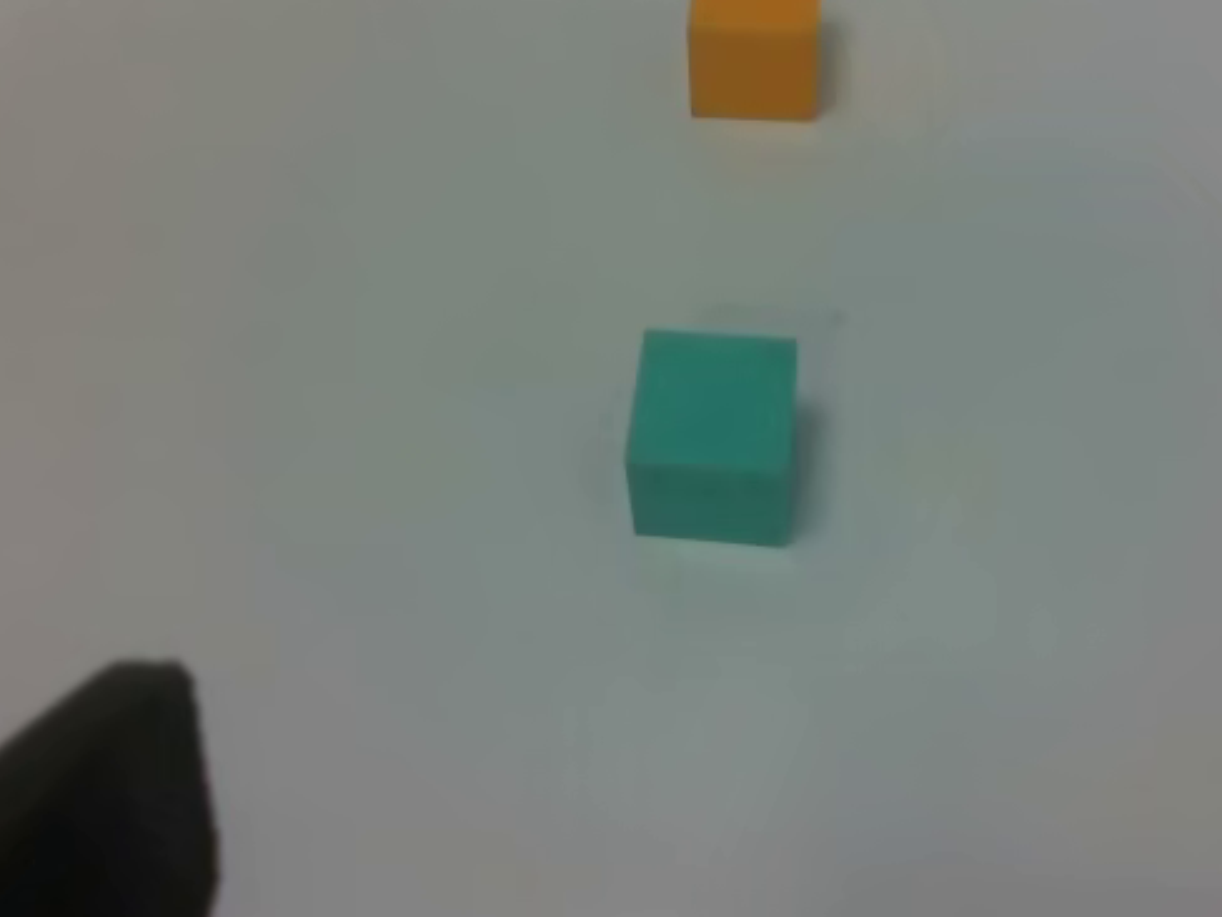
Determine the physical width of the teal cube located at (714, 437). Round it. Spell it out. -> Four centimetres
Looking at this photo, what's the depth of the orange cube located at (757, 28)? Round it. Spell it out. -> Forty-five centimetres
